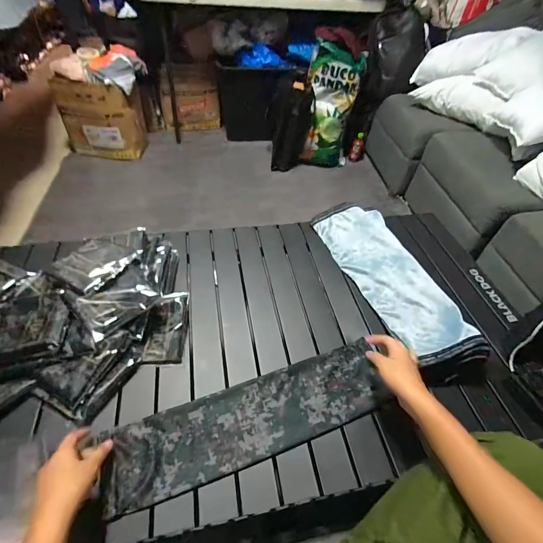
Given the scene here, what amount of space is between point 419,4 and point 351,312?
1.874m

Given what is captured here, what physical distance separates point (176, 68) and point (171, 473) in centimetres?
198.4

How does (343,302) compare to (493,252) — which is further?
(493,252)

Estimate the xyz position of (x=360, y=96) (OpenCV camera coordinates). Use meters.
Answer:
(0.493, -0.968, 1.737)

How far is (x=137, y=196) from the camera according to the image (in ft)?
5.804

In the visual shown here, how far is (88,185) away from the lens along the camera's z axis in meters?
1.602

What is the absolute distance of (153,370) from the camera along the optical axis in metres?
0.553

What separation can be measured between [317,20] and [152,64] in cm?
92.4

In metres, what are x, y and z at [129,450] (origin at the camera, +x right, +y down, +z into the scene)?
(-0.209, 0.262, 0.461)

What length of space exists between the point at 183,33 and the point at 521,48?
1637 mm

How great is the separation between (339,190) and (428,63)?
2.522 ft

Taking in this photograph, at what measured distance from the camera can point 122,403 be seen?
514mm

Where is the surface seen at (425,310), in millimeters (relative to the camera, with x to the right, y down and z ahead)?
(309, 78, 630)

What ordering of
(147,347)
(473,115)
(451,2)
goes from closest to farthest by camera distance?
(147,347) < (473,115) < (451,2)

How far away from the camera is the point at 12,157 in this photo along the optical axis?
6.124 feet

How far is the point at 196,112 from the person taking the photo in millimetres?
1962

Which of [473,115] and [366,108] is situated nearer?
[473,115]

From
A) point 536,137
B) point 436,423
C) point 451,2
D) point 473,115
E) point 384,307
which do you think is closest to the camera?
point 436,423

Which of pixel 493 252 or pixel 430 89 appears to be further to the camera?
pixel 430 89

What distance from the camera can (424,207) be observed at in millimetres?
1490

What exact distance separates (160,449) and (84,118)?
1801 millimetres

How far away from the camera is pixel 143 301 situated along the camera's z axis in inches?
21.88

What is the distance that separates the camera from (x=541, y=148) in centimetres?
110.2
